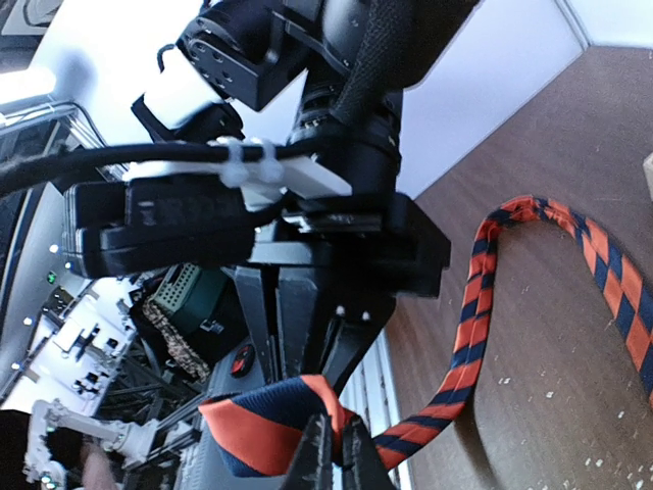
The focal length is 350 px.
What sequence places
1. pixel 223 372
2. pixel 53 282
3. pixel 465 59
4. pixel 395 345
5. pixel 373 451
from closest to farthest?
pixel 373 451 < pixel 395 345 < pixel 465 59 < pixel 223 372 < pixel 53 282

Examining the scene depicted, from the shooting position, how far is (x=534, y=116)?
547 millimetres

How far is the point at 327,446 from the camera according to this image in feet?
0.241

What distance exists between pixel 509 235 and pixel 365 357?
0.868ft

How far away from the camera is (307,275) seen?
126 mm

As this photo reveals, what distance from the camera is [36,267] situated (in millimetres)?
2611

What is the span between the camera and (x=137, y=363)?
9.957 ft

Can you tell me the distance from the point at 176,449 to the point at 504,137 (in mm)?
994

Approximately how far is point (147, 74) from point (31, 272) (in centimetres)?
335.2

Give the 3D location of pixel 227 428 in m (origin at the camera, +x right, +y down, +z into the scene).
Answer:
(-0.034, 0.060, 0.097)

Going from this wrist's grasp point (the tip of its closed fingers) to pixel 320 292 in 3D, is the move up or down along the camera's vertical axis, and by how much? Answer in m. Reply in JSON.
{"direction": "up", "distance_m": 0.037}

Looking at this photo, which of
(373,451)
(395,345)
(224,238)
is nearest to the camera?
(373,451)

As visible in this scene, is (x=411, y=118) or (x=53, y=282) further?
(x=53, y=282)

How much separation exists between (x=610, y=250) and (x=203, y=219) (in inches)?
14.74

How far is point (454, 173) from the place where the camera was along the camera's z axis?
64.4cm

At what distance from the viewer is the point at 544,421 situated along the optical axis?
23.5 cm

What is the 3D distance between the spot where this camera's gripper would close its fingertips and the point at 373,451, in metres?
0.025

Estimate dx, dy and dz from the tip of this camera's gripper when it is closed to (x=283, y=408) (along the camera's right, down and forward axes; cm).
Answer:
(-1.6, -0.5, 0.3)

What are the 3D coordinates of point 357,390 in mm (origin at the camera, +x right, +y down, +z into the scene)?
(36, 203, 445)

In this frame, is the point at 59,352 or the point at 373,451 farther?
the point at 59,352

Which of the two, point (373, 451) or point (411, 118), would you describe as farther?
point (411, 118)

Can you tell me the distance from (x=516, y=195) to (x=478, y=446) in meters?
0.353

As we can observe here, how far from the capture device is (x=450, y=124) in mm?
663

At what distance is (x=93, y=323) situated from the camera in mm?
2989

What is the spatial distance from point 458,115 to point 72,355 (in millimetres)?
3780

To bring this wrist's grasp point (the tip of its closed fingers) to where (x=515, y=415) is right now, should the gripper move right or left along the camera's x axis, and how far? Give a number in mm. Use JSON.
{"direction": "right", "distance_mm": 168}

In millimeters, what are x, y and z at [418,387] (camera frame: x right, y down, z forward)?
(102, 170, 374)
